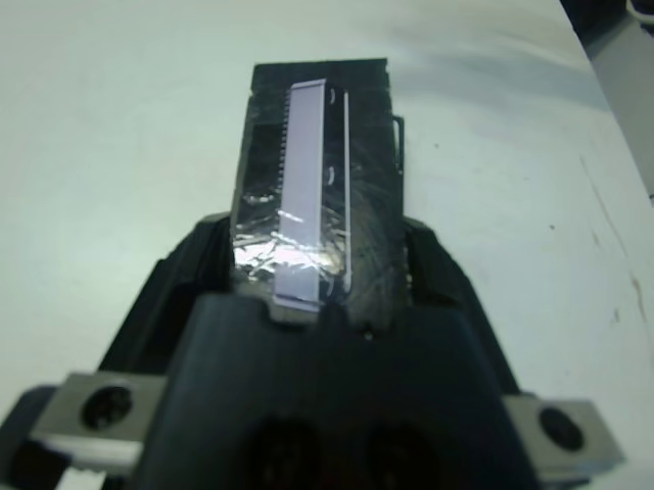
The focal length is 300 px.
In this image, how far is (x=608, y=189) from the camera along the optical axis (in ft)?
0.726

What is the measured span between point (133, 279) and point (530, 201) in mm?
247

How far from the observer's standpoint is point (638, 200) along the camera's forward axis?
221 mm

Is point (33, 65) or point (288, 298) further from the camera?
point (33, 65)

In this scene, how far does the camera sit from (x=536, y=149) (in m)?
0.230

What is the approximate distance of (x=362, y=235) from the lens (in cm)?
9.1

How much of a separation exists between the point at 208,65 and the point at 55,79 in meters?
0.100

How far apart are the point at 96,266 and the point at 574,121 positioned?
365mm

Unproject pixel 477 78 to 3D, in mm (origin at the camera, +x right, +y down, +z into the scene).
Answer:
(147, -147, 262)

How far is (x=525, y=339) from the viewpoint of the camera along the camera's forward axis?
159 millimetres

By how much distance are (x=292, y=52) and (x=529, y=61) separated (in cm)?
23.2

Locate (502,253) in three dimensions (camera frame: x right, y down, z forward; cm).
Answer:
(11.6, 0.4, 18.2)

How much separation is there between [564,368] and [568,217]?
104mm

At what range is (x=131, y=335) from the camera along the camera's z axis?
0.067 metres

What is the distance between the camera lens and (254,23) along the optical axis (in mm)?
253

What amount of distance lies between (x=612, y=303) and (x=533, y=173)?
0.323 feet

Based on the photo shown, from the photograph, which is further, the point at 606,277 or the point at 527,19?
the point at 527,19

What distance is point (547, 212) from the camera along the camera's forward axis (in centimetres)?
20.2

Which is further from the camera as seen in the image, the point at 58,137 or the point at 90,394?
the point at 58,137

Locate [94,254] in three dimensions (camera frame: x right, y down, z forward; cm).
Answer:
(-10.5, 0.4, 14.8)

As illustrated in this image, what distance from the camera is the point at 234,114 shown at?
20.2cm

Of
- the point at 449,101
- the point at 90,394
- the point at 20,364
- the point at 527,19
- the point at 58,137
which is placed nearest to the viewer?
the point at 90,394

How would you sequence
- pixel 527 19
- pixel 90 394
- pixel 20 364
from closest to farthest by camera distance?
pixel 90 394, pixel 20 364, pixel 527 19
